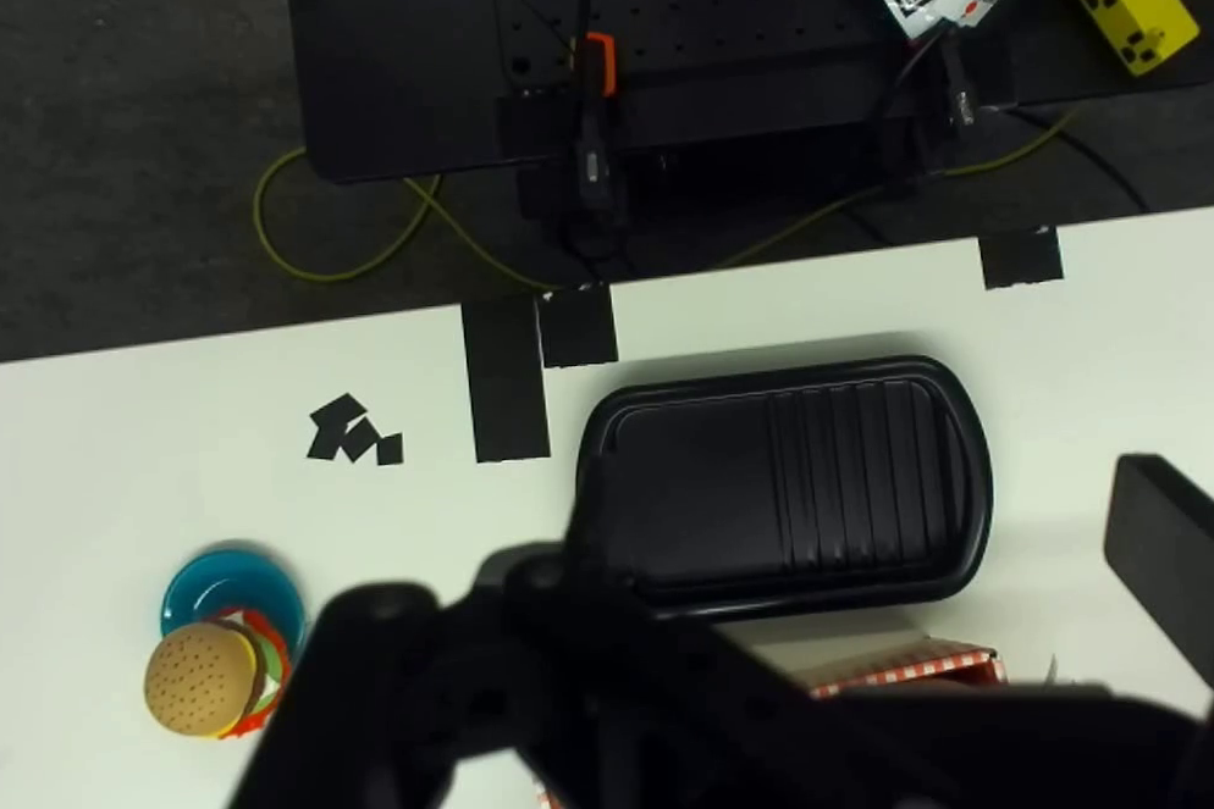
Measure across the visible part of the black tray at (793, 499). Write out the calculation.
Actual span ≈ 15.0 cm
Edges: (766, 374), (790, 613)
Span in pixels = sqrt((790 - 766)^2 + (613 - 374)^2) = 240 px
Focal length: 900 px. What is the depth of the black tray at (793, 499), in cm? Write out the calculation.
Distance = focal length * actual span / span in pixels = 900 * 15.0 / 240 = 56.2 cm
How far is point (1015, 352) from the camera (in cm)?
57.7
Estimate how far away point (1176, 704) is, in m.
0.579
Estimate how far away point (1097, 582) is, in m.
0.580
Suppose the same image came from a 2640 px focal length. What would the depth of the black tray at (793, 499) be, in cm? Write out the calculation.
Distance = focal length * actual span / span in pixels = 2640 * 15.0 / 240 = 165.0 cm
